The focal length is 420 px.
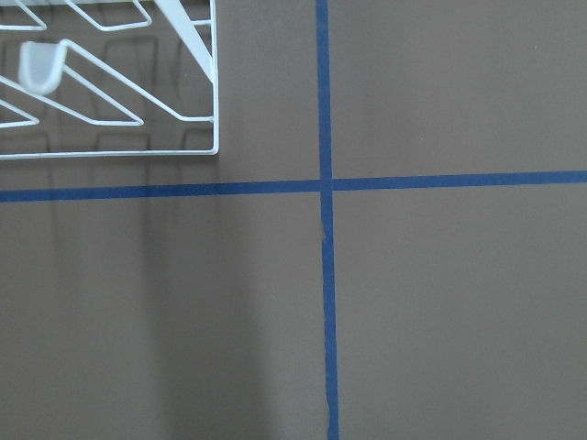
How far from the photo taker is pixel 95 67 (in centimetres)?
35.2

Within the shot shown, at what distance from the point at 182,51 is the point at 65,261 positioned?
0.659 ft

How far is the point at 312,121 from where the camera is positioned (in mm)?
349

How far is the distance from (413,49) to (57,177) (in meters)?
0.313

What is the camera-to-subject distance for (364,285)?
13.81 inches

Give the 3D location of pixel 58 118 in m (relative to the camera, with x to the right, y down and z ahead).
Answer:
(-0.196, -0.083, 0.351)

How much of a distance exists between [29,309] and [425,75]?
1.254ft

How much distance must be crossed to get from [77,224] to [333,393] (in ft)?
0.841

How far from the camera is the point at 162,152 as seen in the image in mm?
341

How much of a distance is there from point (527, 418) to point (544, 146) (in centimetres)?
22.5

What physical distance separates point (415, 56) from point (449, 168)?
9.6cm

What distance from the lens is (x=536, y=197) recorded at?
347 millimetres

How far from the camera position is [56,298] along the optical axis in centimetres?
35.6

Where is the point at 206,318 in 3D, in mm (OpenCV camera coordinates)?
(-73, 83, 354)

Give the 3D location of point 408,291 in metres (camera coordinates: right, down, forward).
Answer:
(0.094, 0.061, 0.350)

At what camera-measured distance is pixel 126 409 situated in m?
0.354

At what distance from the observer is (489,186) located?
347 mm

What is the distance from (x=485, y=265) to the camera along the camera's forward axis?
1.144 feet
